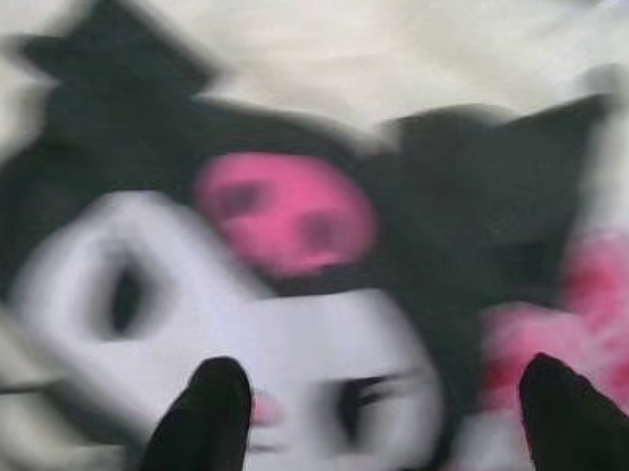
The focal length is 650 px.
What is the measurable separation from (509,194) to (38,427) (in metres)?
0.132

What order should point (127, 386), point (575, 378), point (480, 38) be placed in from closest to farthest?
point (575, 378)
point (127, 386)
point (480, 38)

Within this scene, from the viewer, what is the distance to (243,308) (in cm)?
15.3

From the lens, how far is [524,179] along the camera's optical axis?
0.595 feet

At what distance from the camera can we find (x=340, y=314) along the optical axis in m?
0.155

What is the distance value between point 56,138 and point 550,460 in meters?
0.145

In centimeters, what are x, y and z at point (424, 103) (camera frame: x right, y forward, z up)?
(3.3, 19.8, 4.0)

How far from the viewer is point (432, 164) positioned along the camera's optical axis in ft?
0.598

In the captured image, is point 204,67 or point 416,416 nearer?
point 416,416

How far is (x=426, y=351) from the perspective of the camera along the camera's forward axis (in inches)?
6.13

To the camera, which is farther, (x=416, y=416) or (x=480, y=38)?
(x=480, y=38)

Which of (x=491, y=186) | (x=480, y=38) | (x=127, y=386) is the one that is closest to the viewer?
(x=127, y=386)

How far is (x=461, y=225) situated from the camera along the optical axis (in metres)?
0.171

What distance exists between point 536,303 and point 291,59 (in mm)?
106

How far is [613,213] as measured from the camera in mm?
182

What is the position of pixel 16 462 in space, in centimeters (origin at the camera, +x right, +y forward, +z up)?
(-6.7, 14.4, -5.1)

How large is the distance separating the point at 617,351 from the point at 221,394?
4.68 inches

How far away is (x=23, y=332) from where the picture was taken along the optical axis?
5.97 inches

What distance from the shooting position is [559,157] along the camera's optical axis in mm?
187

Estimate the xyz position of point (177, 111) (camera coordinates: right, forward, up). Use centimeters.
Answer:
(-3.8, 18.5, 3.4)

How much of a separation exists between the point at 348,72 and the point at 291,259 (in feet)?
0.248

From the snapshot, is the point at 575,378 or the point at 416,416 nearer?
the point at 575,378

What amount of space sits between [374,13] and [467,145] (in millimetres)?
65
